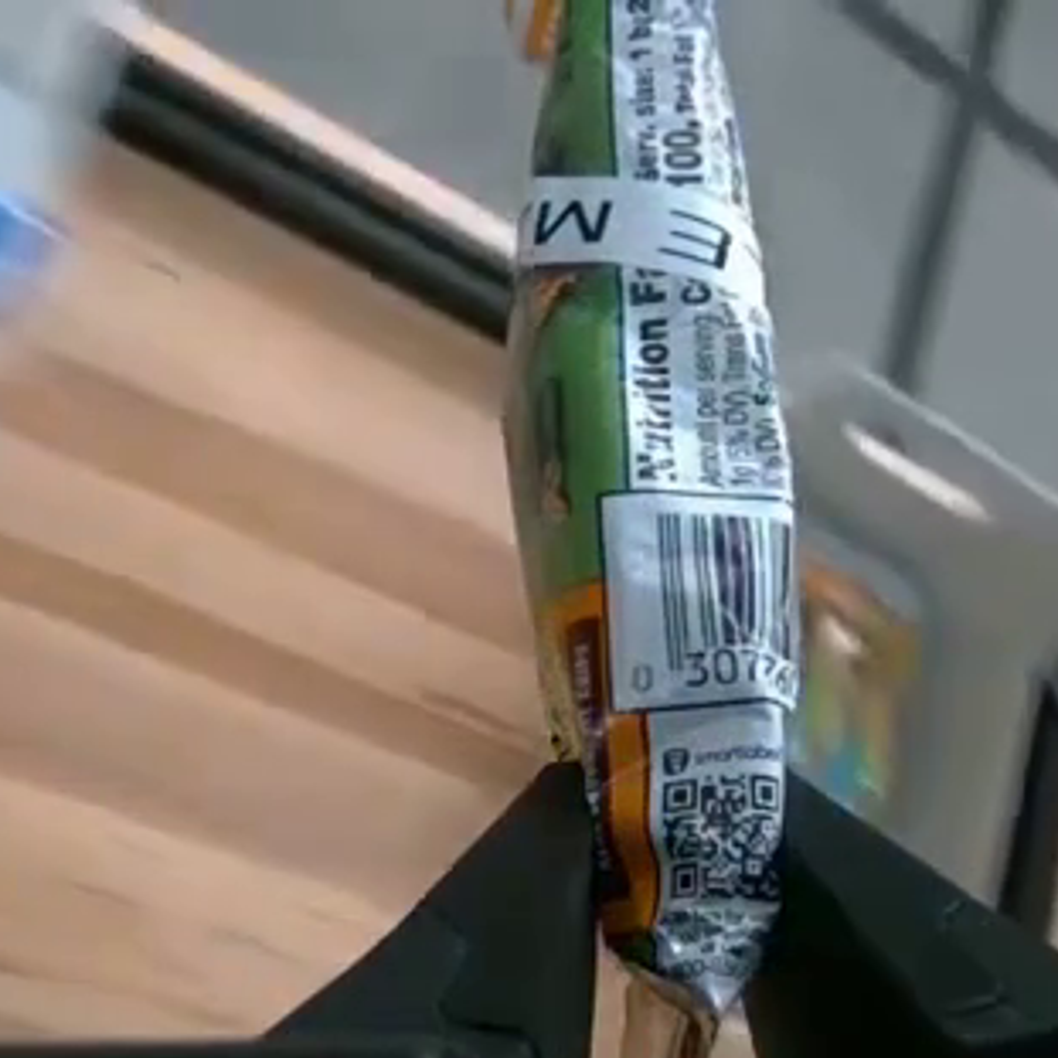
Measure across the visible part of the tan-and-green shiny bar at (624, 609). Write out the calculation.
True size: about 2.2 cm
Edges: (532, 618), (796, 594)
Apparent size = sqrt((796 - 532)^2 + (618 - 594)^2) = 265 px
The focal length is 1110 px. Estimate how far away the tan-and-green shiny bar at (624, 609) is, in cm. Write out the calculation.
Depth = focal length * true size / apparent size = 1110 * 2.2 / 265 = 9.2 cm
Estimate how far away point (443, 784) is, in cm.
33.2
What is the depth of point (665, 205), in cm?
10.2
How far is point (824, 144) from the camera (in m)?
1.564
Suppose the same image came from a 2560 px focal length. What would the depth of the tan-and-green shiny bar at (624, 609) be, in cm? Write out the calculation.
Depth = focal length * true size / apparent size = 2560 * 2.2 / 265 = 21.3 cm
